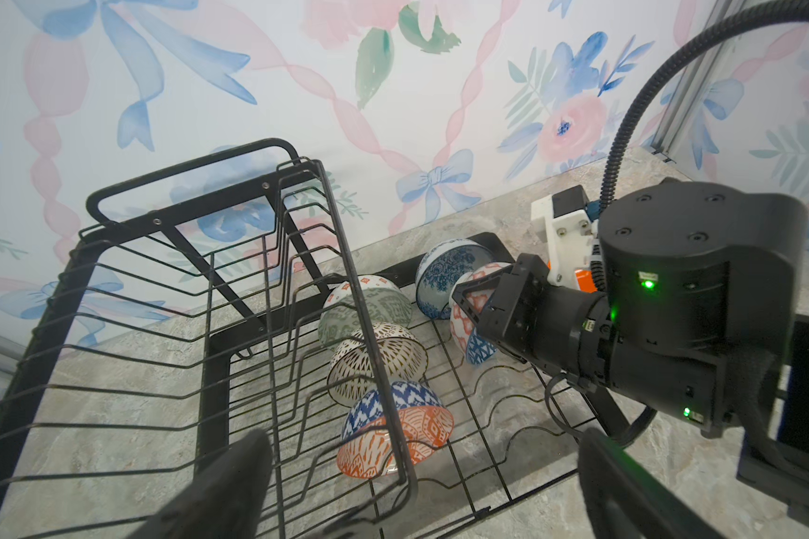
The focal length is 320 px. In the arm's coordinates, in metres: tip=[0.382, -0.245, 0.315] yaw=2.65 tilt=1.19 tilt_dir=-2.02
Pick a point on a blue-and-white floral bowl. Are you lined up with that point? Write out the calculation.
Blue-and-white floral bowl: pixel (433, 288)
Going straight down, the gripper lands at: (453, 527)
Error right in the picture: about -0.010 m
Error up in the picture: about 0.249 m
Picture right, in the arm's axes = (cos(yaw), sin(yaw)) = (cos(2.65), sin(2.65)) = (-0.882, 0.472)
Picture up, in the arm's axes = (-sin(yaw), cos(yaw)) = (-0.472, -0.882)
Move = error right * picture right + error up * picture up = -0.010 * (-0.882, 0.472) + 0.249 * (-0.472, -0.882) = (-0.109, -0.224) m
Goal = tip + move = (0.382, -0.245) + (-0.109, -0.224) = (0.273, -0.469) m
Length of the move = sqrt((-0.109)^2 + (-0.224)^2) = 0.249 m
Lined up (within 0.02 m)? 0.249 >= 0.02, so no
